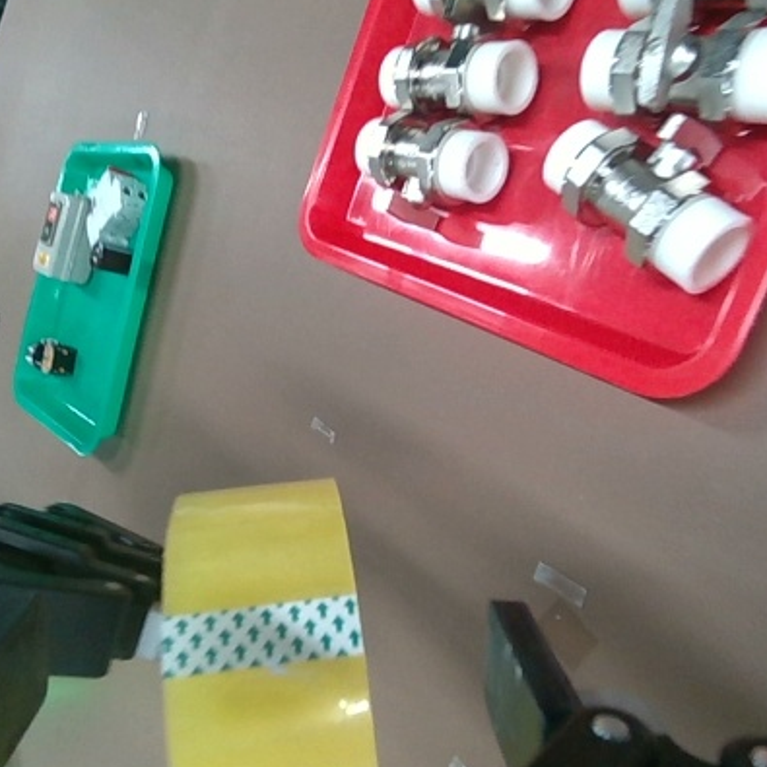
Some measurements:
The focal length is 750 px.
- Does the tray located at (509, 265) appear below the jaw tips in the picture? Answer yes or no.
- no
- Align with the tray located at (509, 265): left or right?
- right
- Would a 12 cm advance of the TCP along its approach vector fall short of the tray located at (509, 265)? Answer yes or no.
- yes
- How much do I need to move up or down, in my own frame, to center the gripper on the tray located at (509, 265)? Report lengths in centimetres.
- up 7.4 cm
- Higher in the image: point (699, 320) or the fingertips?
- point (699, 320)
